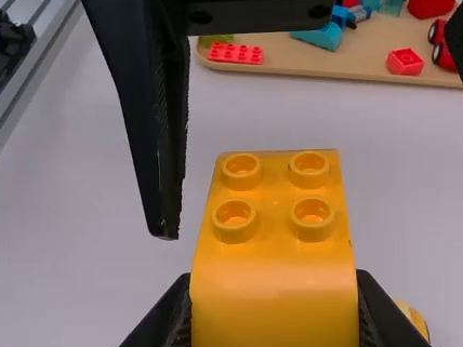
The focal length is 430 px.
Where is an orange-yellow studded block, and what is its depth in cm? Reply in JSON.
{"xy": [275, 288], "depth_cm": 7.8}
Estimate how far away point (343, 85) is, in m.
0.501
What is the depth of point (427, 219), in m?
0.380
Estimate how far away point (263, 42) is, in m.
0.541
